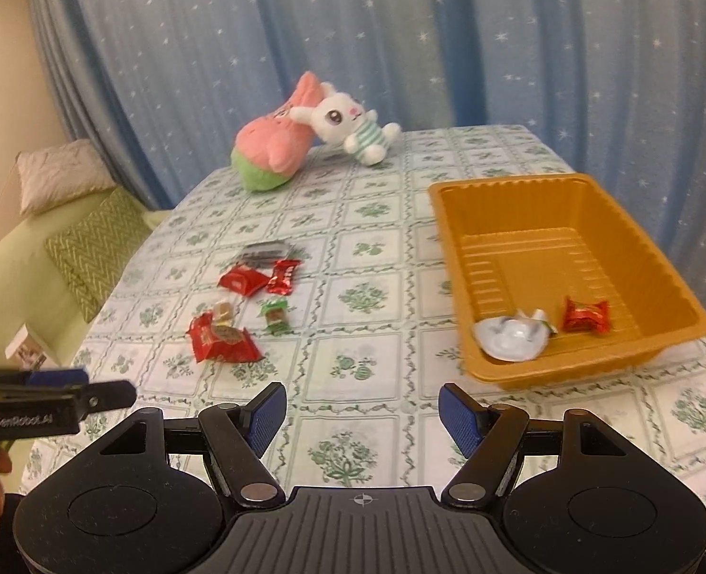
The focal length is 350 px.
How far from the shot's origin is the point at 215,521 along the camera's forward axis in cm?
4.6

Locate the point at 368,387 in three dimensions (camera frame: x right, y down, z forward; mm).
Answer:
(13, 84, 290)

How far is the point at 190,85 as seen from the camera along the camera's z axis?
36.78 inches

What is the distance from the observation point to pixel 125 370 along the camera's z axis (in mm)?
367

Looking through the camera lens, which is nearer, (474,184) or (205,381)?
(205,381)

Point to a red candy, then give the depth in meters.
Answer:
(586, 316), 0.266 meters

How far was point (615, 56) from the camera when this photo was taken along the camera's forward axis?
513mm

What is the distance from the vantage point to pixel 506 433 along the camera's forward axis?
76 millimetres

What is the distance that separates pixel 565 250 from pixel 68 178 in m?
1.57

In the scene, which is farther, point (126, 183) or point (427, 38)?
point (126, 183)

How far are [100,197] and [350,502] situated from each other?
1.54 m

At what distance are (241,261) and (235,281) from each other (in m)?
0.05

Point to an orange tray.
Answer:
(459, 242)

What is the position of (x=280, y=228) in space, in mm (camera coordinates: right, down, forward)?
(-108, -88, 523)

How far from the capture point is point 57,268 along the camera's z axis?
100.3cm

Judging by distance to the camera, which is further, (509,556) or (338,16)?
(338,16)

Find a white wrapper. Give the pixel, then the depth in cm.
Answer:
(511,339), 21.9 cm

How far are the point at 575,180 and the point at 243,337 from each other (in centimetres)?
42.6

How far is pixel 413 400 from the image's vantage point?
27.1 cm

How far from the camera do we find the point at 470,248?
396 millimetres
